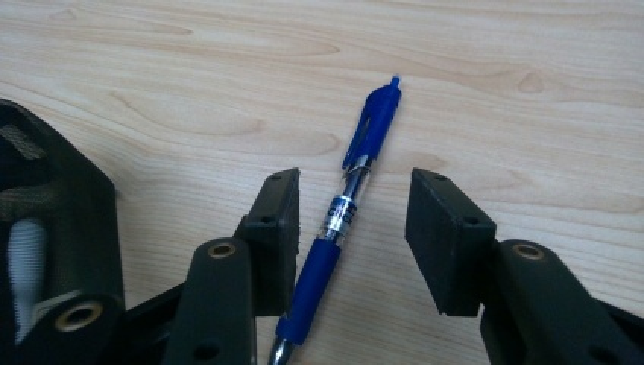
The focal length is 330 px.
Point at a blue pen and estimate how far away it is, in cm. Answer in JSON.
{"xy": [381, 104], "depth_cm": 16.0}
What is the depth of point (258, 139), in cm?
16.9
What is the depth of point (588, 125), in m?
0.157
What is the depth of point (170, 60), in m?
0.202
